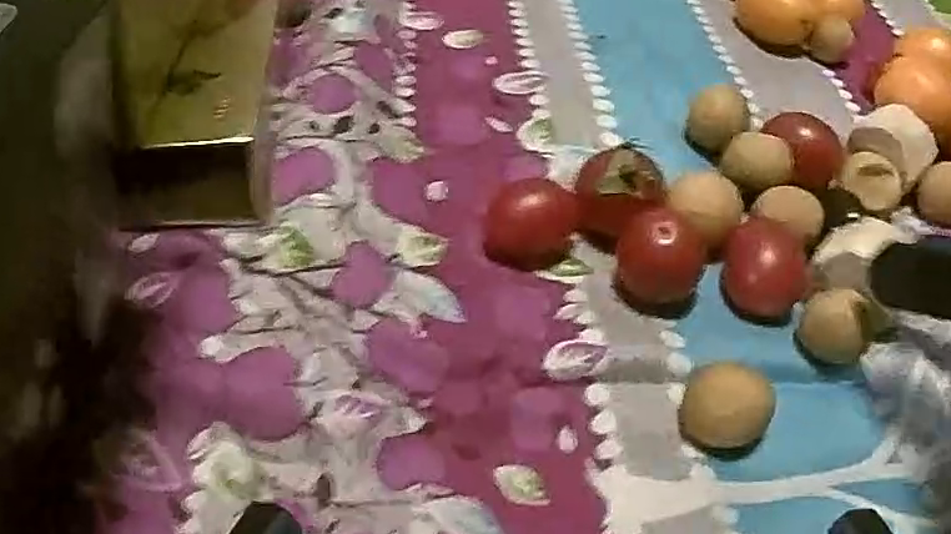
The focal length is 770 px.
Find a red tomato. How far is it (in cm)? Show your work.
Pixel: (534, 216)
Endpoints: (484, 219), (577, 226)
Apparent size = √((577 - 484)² + (226 - 219)²) = 93 px
Physical size ≈ 2.7 cm
Depth = focal length × physical size / apparent size = 770 × 2.7 / 93 = 22.4 cm
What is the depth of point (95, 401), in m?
0.168
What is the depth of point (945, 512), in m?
0.189
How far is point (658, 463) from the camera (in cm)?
19.2
